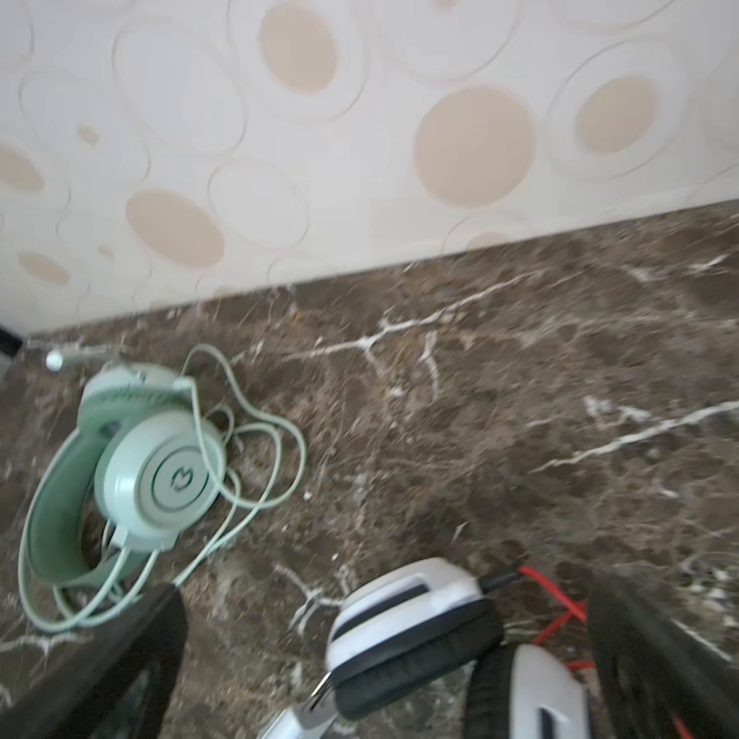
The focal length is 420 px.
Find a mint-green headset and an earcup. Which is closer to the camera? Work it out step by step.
Mint-green headset: pixel (145, 450), depth ≈ 33.0 cm
Earcup: pixel (399, 675), depth ≈ 19.7 cm
Compare the depths: 19.7 < 33.0
Answer: earcup
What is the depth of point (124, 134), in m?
0.378
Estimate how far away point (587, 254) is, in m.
0.386
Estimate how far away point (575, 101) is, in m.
0.318
